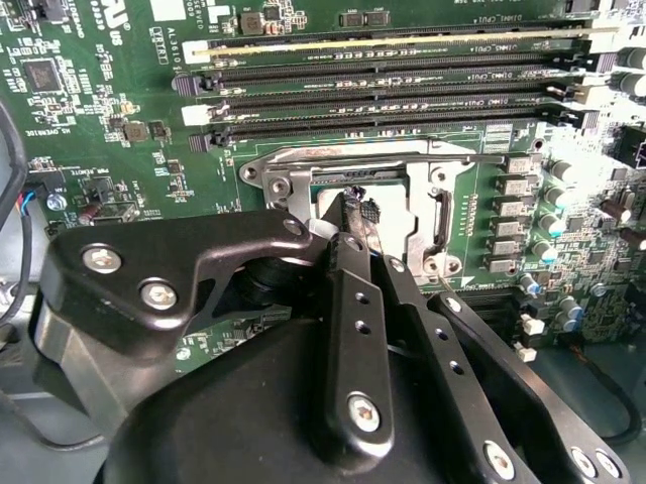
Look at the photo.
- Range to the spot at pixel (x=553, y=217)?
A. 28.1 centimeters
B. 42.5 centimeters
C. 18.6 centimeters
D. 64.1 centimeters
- C.
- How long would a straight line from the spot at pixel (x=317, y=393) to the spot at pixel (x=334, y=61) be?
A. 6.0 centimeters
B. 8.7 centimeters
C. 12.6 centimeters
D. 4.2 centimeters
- C.
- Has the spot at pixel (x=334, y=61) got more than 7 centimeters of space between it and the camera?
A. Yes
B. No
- A.
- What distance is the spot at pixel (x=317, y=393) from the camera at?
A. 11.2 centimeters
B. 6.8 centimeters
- B.
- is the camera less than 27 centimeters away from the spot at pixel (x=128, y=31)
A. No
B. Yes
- B.
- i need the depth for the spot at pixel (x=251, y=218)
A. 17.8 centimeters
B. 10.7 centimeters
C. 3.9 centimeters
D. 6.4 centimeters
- B.
